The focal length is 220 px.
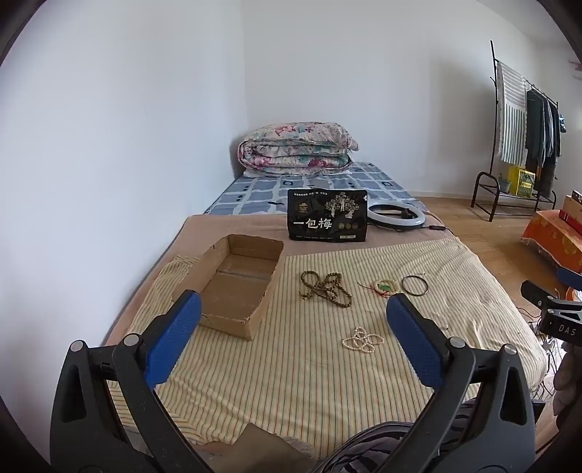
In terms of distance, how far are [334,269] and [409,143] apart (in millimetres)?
1701

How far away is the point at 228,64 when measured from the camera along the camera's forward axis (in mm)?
1088

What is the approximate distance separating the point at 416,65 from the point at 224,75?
1.59 m

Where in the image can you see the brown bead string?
(326, 289)

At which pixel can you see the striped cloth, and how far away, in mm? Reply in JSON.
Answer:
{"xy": [309, 364], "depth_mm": 322}

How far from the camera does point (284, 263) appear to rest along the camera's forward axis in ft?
1.87

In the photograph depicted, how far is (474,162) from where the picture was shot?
1.67 metres

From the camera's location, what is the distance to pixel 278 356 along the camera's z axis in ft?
1.11

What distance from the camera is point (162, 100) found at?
0.55 metres

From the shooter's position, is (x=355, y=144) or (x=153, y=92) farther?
(x=355, y=144)

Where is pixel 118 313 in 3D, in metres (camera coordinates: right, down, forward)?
(-0.424, 0.205, 0.399)

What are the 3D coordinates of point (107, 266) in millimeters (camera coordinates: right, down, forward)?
(-427, 85, 387)

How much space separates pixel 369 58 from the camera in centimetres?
135.8

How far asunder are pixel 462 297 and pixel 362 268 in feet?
0.91

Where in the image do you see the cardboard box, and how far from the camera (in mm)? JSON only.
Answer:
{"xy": [233, 280], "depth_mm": 505}

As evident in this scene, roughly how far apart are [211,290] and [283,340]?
0.675 ft

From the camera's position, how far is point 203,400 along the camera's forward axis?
0.825 feet

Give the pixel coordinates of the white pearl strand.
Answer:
[362,340]

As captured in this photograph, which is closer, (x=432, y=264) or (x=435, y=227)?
(x=432, y=264)

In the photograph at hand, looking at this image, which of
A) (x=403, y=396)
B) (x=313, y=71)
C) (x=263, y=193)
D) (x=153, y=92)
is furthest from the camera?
(x=313, y=71)

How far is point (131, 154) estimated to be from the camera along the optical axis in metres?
0.46
